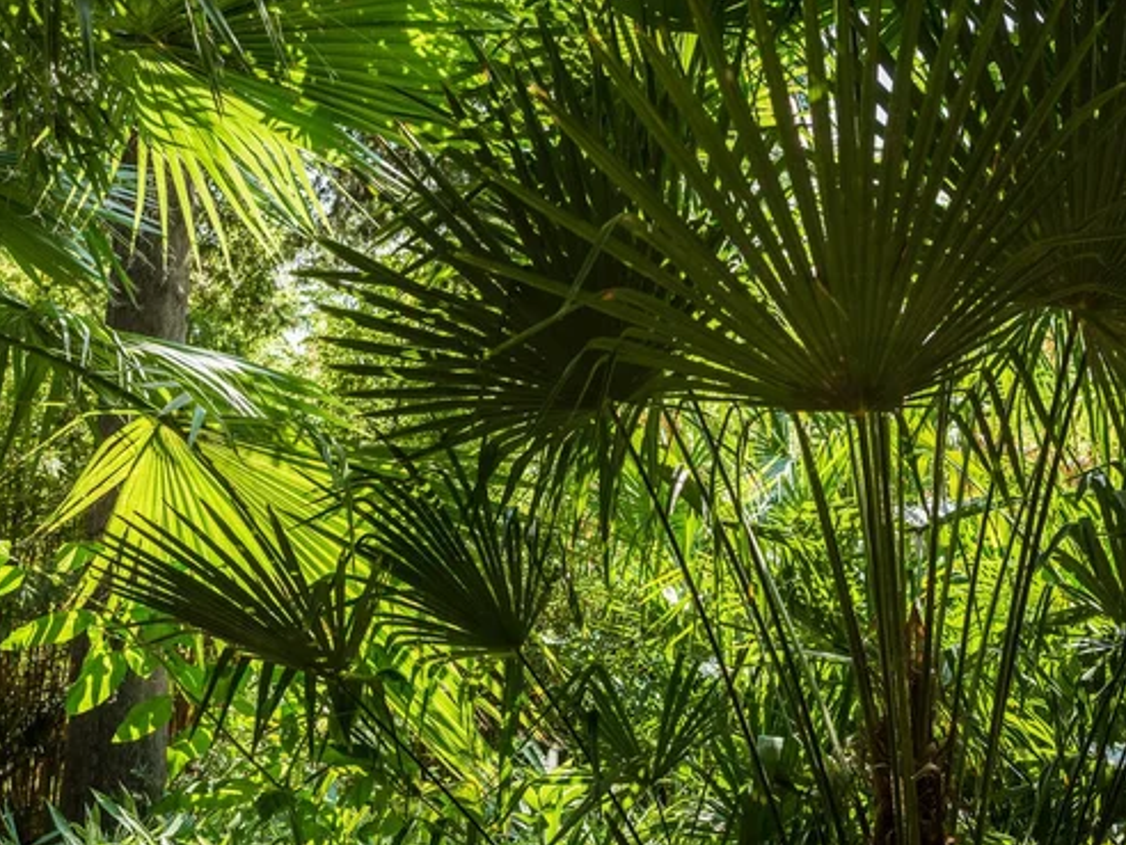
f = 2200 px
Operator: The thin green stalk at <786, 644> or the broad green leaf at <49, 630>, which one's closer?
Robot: thin green stalk
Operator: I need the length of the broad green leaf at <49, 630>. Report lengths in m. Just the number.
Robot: 0.19
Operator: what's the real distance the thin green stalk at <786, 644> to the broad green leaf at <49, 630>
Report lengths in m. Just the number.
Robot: 1.84
